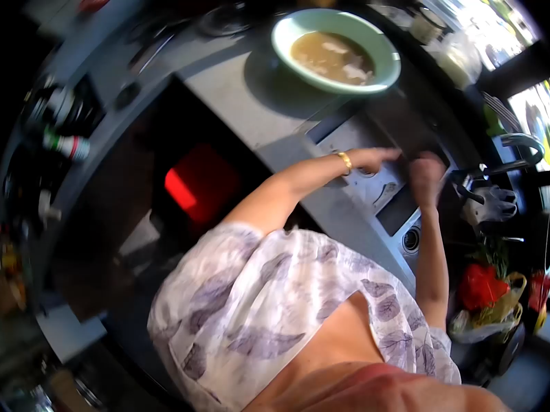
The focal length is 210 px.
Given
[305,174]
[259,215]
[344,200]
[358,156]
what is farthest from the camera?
[344,200]

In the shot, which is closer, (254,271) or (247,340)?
(247,340)

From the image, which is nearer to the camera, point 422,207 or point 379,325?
point 379,325

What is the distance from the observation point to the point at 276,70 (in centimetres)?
55.2

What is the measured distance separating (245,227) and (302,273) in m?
0.086

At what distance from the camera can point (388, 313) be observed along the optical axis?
0.206 m

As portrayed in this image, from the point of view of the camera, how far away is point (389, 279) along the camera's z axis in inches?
10.68

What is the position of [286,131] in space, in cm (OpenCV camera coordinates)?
(2.9, -19.3, 53.0)

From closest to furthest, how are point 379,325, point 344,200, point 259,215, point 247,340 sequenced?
point 247,340 < point 379,325 < point 259,215 < point 344,200

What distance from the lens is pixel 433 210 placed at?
365 millimetres

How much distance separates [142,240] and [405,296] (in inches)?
60.92

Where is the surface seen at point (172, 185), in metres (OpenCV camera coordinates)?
(-0.442, -0.096, 0.842)

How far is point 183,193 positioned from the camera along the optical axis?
2.722ft

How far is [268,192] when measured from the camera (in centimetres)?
32.4

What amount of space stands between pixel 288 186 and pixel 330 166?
10.4 centimetres

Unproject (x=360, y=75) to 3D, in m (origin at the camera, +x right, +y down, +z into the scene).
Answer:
(0.250, -0.384, 0.498)

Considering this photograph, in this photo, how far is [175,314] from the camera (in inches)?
5.56

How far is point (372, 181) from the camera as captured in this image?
0.739m

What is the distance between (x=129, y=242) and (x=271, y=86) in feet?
4.623

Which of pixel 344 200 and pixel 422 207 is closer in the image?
pixel 422 207

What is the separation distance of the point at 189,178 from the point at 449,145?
109.8cm

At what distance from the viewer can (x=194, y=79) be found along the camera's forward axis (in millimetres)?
552

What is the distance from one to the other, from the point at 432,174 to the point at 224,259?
17.59 inches
